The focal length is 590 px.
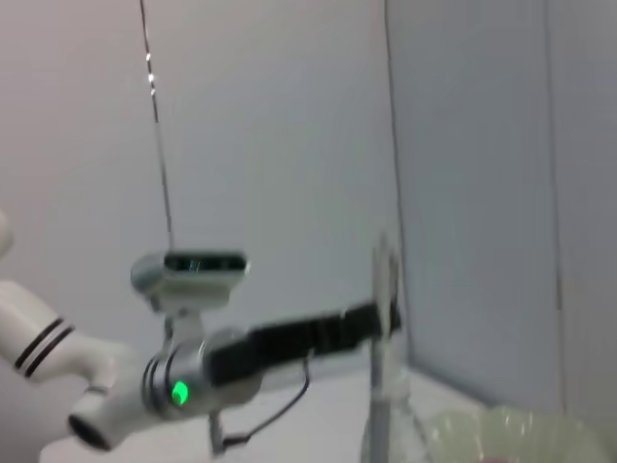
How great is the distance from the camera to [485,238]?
836 mm

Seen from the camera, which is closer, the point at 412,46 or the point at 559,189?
the point at 559,189

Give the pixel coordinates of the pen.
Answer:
[385, 334]

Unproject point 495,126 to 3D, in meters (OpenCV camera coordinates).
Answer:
(0.249, -0.140, 0.788)

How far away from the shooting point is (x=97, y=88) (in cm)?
87.6

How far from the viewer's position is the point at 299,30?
973 mm

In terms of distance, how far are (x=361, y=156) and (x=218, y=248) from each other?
0.966 feet

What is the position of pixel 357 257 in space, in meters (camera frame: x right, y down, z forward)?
(0.087, 0.047, 1.045)

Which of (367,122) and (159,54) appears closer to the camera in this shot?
(159,54)

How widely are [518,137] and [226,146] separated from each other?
445mm

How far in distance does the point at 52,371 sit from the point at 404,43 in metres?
0.734

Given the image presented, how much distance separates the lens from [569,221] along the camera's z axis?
0.683 m

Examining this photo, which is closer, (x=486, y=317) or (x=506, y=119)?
(x=506, y=119)

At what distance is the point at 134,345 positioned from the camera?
92.9 centimetres

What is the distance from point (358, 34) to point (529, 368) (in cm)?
60.1

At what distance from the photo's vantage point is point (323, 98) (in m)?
0.999

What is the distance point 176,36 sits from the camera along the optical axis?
0.908 m

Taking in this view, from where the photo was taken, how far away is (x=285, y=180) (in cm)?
98.9
